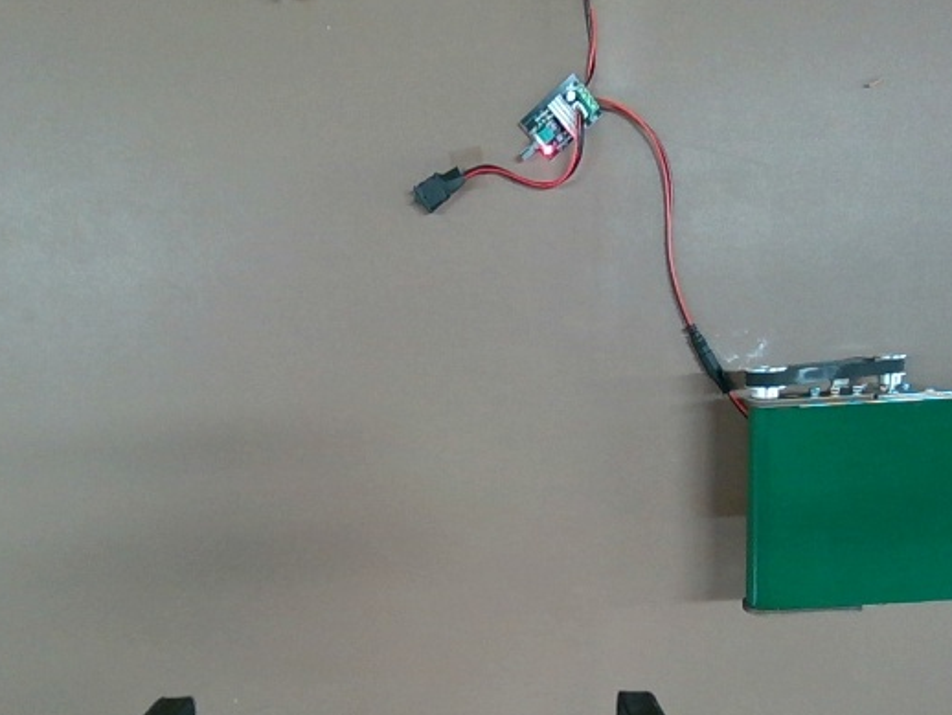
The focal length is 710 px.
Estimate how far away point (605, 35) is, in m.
0.507
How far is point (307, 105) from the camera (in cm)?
52.3
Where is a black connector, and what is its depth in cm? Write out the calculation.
Position in the image: (432, 193)
Edges: (418, 203), (459, 169)
Span in pixels = sqrt((459 - 418)**2 + (203 - 169)**2) = 53 px
Actual span ~ 3.9 cm
Depth = focal length * actual span / span in pixels = 710 * 3.9 / 53 = 52.2 cm
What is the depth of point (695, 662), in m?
0.601
